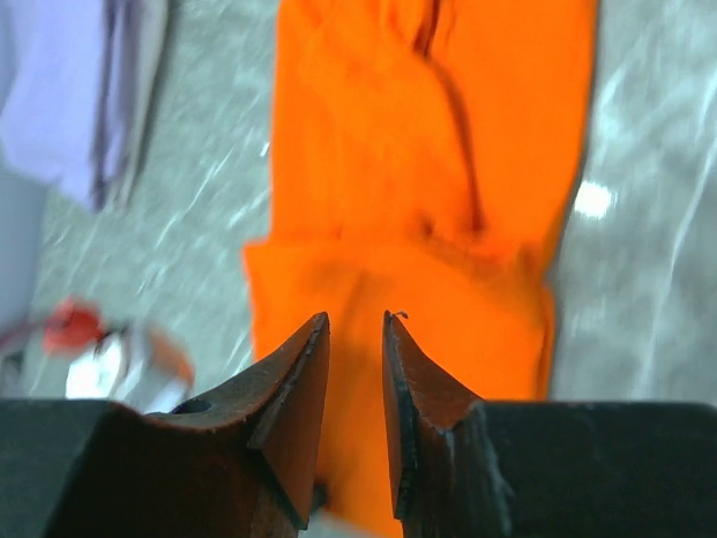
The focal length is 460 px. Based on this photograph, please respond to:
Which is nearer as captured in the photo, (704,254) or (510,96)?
(704,254)

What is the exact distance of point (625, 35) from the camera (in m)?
0.194

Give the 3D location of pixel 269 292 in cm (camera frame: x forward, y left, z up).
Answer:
(30.4, 5.9, -1.6)

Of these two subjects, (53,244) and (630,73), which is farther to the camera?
(53,244)

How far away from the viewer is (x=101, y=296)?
47.4 centimetres

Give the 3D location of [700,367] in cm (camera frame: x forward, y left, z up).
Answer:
(18.5, -14.3, -4.1)

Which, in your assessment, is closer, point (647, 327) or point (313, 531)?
point (647, 327)

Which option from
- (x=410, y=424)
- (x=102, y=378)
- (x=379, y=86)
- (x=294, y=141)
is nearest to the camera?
(x=410, y=424)

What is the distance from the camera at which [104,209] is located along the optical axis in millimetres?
426

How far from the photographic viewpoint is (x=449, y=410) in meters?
0.074

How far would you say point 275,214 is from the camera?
1.015ft

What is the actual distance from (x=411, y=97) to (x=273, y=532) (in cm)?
21.9

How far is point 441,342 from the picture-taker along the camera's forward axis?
0.244 meters

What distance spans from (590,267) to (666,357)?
0.049m

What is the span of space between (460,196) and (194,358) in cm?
27.1

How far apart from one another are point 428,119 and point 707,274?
0.146 metres

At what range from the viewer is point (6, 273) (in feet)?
1.908

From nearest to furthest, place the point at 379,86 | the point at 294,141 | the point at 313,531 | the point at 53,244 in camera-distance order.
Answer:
the point at 379,86 < the point at 294,141 < the point at 313,531 < the point at 53,244

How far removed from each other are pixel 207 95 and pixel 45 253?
0.339 meters

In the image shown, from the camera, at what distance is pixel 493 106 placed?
0.727ft

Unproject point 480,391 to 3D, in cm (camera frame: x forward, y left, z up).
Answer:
(23.2, -6.3, -6.3)

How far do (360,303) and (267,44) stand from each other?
0.642 feet

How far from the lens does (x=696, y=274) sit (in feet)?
0.603
